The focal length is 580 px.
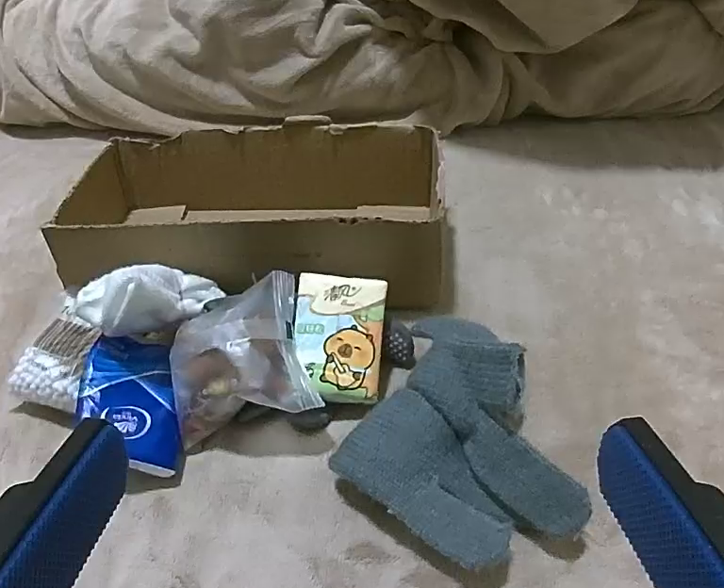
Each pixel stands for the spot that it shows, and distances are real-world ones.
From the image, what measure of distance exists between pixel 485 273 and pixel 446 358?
12.2 cm

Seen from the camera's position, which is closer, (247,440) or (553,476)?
(553,476)

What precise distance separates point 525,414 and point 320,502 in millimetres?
113

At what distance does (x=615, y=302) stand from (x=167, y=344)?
27.1 centimetres

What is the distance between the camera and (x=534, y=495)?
23.1 cm

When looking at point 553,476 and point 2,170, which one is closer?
point 553,476

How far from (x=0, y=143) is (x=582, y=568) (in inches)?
29.99

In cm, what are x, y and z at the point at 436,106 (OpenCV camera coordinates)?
(7.1, -17.7, 52.7)

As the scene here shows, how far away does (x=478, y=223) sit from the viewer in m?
0.42

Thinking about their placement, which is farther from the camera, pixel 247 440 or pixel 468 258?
pixel 468 258

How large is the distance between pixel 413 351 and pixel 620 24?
1.282ft

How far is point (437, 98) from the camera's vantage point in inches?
20.66

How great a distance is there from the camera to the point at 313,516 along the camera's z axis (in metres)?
0.27

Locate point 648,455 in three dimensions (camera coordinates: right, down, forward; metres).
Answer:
(0.052, 0.030, 0.094)

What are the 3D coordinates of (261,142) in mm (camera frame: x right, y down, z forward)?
(-74, -111, 415)

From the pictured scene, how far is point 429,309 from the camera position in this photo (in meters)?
0.35

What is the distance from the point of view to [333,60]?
50.4 cm

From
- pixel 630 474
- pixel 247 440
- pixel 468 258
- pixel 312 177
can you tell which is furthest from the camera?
pixel 312 177

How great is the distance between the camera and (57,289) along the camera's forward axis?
0.39 m

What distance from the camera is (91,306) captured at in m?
0.28

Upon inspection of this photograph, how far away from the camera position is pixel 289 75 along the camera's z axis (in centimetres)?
50.4

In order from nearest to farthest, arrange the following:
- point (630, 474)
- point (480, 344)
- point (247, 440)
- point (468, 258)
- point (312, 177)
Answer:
point (630, 474)
point (480, 344)
point (247, 440)
point (468, 258)
point (312, 177)

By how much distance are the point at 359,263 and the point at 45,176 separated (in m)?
0.41
